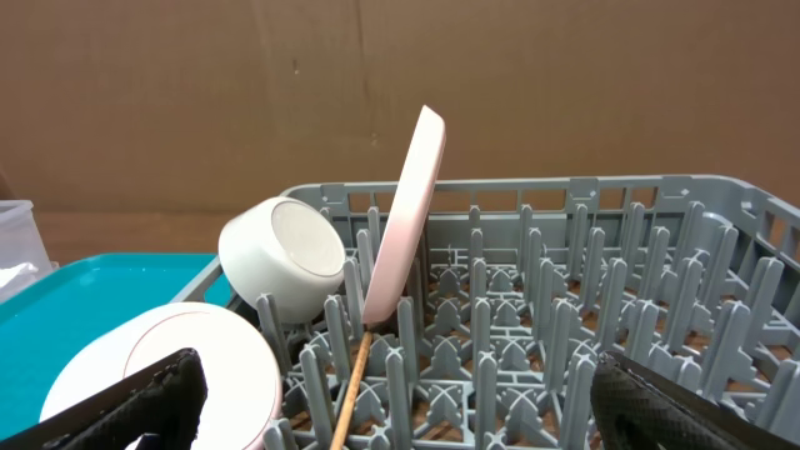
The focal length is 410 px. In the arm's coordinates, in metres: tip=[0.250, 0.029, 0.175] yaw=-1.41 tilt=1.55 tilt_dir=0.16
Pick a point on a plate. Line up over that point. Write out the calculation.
Plate: pixel (413, 206)
Spot straight below the gripper: below the picture
Offset right in the picture ≈ 0.007 m
Offset up in the picture ≈ 0.170 m
Picture right, in the arm's axes = (cos(yaw), sin(yaw)) = (cos(-1.41), sin(-1.41)) = (0.160, -0.987)
Picture up, in the arm's axes = (-sin(yaw), cos(yaw)) = (0.987, 0.160)
Move = offset right × picture right + offset up × picture up = 0.007 × (0.160, -0.987) + 0.170 × (0.987, 0.160) = (0.169, 0.020) m
Target = tip + move = (0.250, 0.029) + (0.169, 0.020) = (0.419, 0.049) m
Distance to move = √(0.169² + 0.020²) = 0.170 m
Already lined up (within 0.02 m)? 0.170 ≥ 0.02, so no
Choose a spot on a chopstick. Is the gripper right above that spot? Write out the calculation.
Chopstick: pixel (353, 388)
Spot straight below the gripper: below the picture
Offset right in the picture ≈ -0.044 m
Offset up in the picture ≈ 0.144 m
Picture right, in the arm's axes = (cos(yaw), sin(yaw)) = (cos(-1.41), sin(-1.41)) = (0.160, -0.987)
Picture up, in the arm's axes = (-sin(yaw), cos(yaw)) = (0.987, 0.160)
Move = offset right × picture right + offset up × picture up = -0.044 × (0.160, -0.987) + 0.144 × (0.987, 0.160) = (0.135, 0.066) m
Target = tip + move = (0.250, 0.029) + (0.135, 0.066) = (0.385, 0.095) m
Distance to move = √(0.135² + 0.066²) = 0.150 m
Lined up (within 0.02 m)? 0.150 ≥ 0.02, so no
